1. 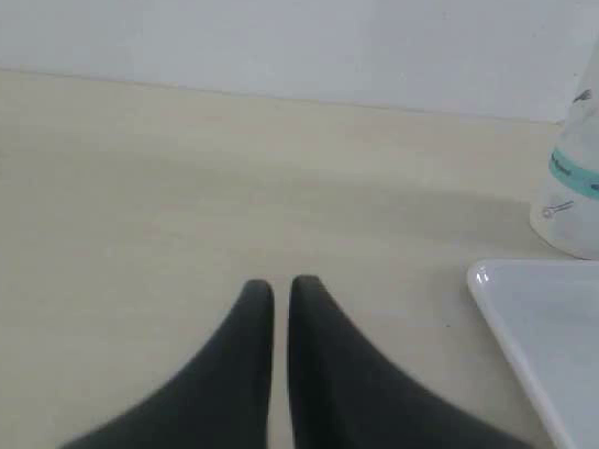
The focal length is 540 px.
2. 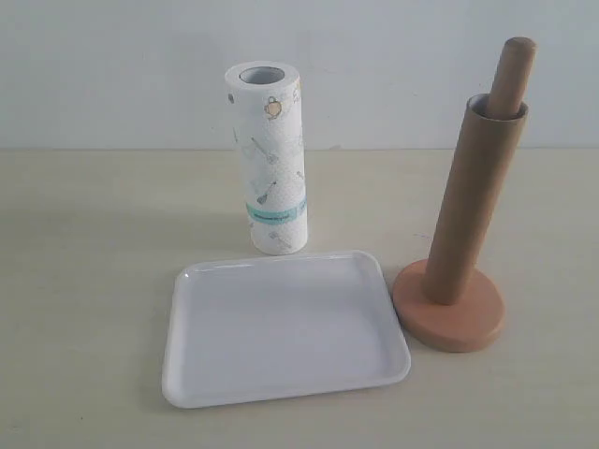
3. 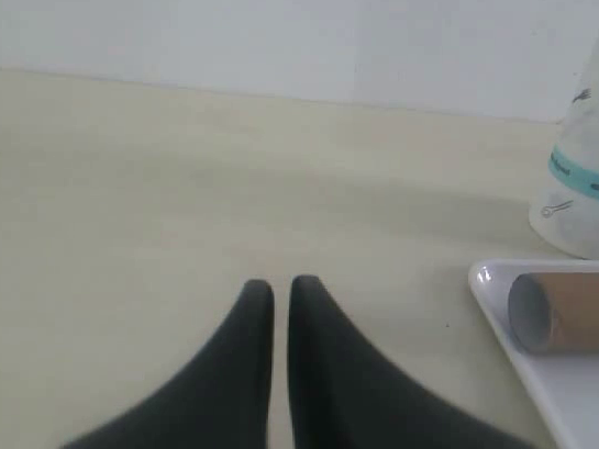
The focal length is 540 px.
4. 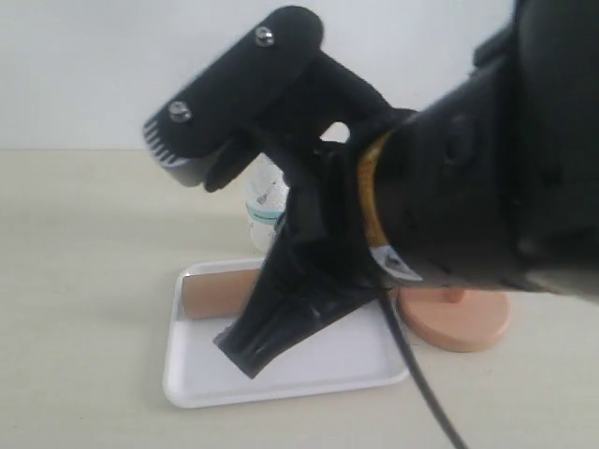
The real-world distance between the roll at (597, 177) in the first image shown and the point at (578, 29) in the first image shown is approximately 29 cm.
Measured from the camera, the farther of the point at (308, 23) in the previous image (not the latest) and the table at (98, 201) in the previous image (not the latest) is the point at (308, 23) in the previous image (not the latest).
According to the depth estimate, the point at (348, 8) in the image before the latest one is 61 cm from the camera.
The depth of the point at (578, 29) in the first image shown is 62 cm.
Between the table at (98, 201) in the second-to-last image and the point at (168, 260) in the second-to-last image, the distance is 10 cm.
